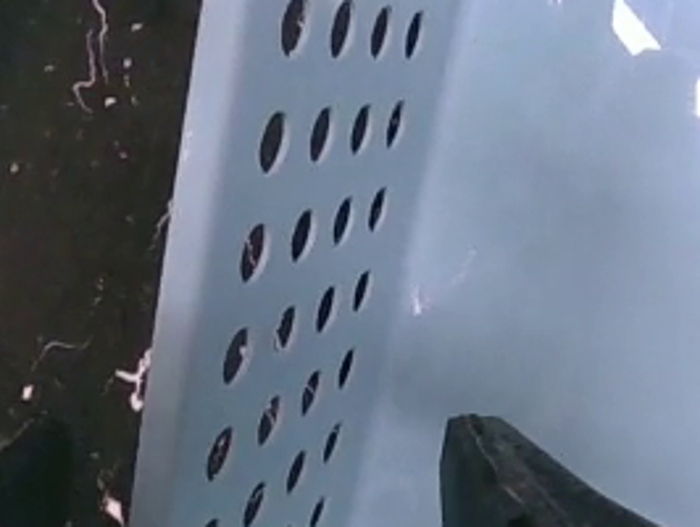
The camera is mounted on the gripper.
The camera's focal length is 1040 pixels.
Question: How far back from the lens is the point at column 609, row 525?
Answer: 98 millimetres

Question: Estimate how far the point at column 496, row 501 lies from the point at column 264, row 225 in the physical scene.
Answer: 50 millimetres

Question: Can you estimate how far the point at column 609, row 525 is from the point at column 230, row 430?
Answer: 63 millimetres

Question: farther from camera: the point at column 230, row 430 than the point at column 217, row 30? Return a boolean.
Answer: true

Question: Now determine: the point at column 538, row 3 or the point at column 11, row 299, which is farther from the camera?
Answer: the point at column 11, row 299

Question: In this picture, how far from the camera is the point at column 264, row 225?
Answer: 137 millimetres

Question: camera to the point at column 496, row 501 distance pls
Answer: 108 millimetres

